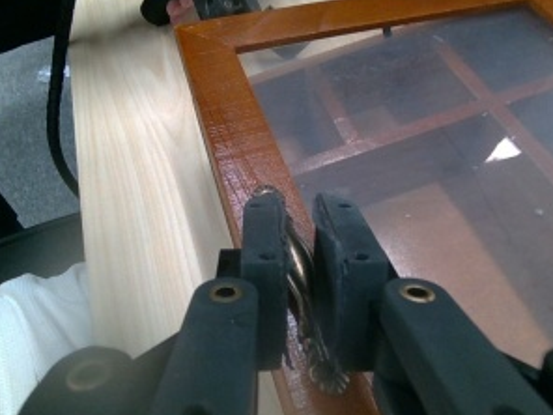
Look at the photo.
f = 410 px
Is point <86, 172> more in the foreground than point <38, 118>?
yes
For this image, determine the depth of point <176, 249>. In centimetres, please.
22.8 cm
From where the camera stands, is point <411, 19> or point <172, 17> closer?
point <411, 19>
Quick one: depth of point <101, 206>? In centimetres, please.
25.0 cm
Estimate the camera's range to point <167, 270>. In centimetres, please.
22.3 cm
Checking: how far is point <167, 270> from point <411, 19>? In centimetres, please.
19.4 cm
